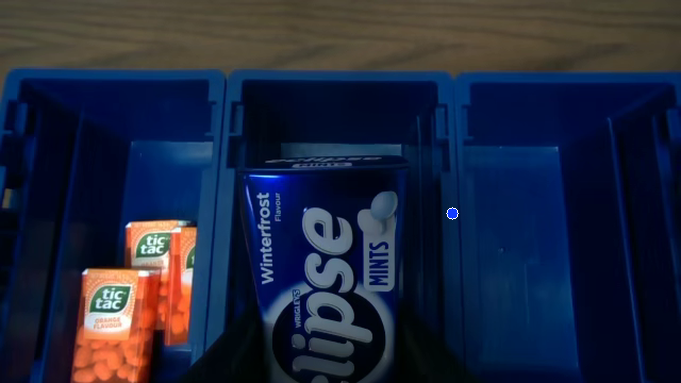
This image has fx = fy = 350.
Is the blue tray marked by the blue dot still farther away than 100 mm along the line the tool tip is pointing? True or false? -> false
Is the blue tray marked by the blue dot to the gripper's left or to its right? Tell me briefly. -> Right!
